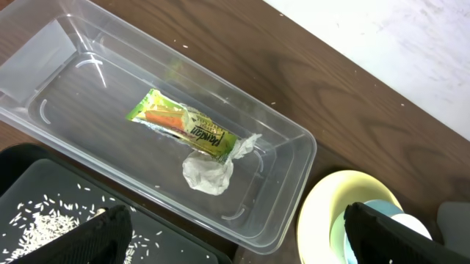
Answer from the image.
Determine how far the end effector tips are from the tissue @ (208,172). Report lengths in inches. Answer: 7.7
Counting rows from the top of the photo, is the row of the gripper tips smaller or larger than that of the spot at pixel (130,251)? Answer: Smaller.
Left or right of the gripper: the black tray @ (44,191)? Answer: left
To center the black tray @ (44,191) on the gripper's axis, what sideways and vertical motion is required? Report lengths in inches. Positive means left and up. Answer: 8.5, -4.1
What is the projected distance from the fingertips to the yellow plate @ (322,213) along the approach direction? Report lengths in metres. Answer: 0.181
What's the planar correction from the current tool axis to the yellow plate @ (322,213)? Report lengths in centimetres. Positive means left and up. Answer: -12.2, -17.7
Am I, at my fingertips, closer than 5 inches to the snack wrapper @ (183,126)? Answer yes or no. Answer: No.
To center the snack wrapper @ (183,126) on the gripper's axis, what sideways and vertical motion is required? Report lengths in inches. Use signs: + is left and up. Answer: 2.6, -2.0
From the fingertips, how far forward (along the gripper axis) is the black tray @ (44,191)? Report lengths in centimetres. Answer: 13.7
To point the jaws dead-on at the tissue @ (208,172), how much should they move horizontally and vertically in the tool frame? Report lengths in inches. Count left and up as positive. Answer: 1.3, -3.9
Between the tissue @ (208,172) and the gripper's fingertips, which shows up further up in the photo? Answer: The tissue @ (208,172).
